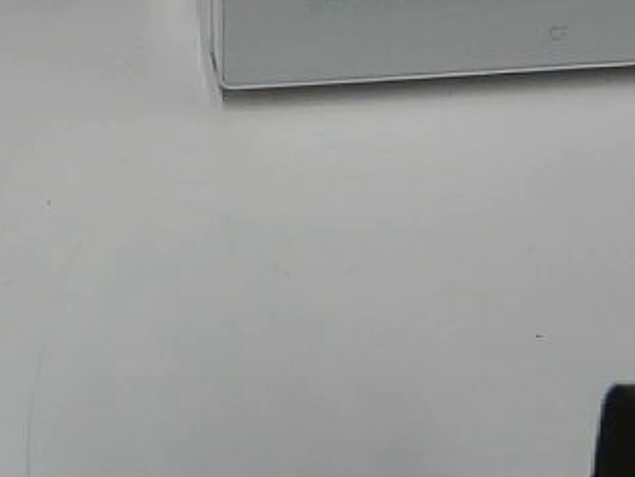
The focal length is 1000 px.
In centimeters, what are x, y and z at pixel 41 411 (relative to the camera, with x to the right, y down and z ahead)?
(-11.7, 7.4, 41.5)

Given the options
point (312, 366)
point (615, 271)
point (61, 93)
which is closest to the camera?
point (312, 366)

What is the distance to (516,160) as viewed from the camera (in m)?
0.534

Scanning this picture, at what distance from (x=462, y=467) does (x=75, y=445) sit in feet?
0.517

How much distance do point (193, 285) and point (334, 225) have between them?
0.079m

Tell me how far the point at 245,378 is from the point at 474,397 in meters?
0.097

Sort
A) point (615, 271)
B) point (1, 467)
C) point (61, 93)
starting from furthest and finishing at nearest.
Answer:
point (61, 93) → point (615, 271) → point (1, 467)

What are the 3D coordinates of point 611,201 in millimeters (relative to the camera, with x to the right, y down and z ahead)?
(145, -18, 518)

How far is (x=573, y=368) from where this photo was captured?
44.7 cm

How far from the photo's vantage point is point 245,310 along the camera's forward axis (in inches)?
18.03

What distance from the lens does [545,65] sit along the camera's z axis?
1.849ft

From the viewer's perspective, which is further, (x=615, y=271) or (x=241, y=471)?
(x=615, y=271)

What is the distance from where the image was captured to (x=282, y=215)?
19.64 inches

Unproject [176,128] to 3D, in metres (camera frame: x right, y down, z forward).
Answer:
(-0.076, -0.060, 0.538)

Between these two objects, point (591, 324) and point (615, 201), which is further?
point (615, 201)

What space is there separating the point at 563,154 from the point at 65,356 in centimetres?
27.7

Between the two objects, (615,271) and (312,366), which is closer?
(312,366)

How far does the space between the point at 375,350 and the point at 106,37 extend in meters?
0.268

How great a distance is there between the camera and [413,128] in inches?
21.55

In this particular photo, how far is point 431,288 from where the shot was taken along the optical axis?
0.473 m

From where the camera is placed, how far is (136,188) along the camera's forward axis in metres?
0.506

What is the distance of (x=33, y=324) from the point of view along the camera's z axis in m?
0.445

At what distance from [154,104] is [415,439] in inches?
9.62
